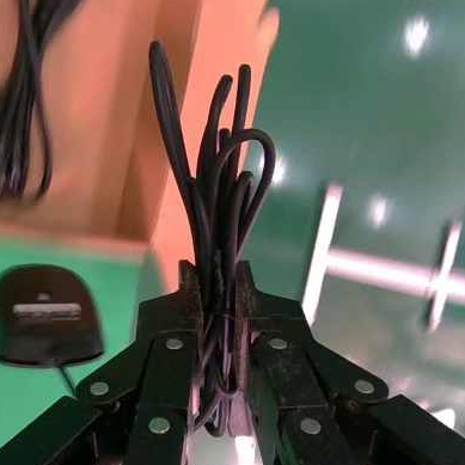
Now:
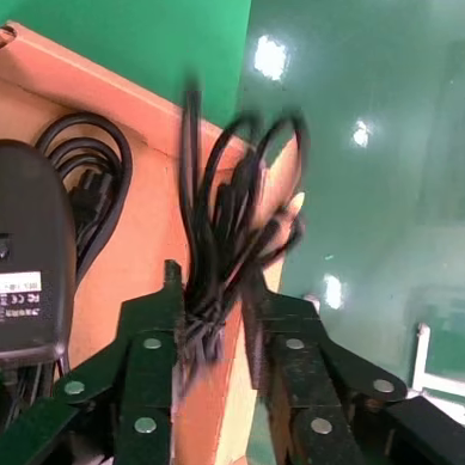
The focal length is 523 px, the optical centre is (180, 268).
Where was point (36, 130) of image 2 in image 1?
out of view
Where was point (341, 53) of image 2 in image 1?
out of view
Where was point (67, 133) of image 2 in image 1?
out of view
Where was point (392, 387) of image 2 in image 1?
on the gripper
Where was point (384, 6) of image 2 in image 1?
out of view
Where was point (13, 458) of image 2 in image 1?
on the gripper
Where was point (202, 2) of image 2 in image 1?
out of view
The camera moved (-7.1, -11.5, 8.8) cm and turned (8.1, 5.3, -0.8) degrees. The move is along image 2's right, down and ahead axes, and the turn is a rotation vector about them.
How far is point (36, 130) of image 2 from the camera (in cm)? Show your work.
In image 1: out of view, so can't triangulate
Depth ≈ 27.5 cm
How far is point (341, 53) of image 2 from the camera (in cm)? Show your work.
In image 1: out of view, so can't triangulate
Depth ≈ 157.8 cm
